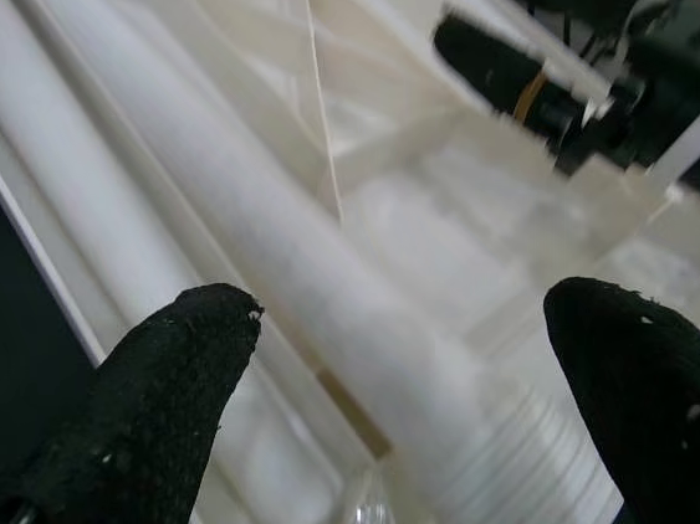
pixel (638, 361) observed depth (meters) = 0.07
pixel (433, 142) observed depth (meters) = 0.31
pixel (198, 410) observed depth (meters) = 0.08
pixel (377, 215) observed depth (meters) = 0.27
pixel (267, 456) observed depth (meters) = 0.17
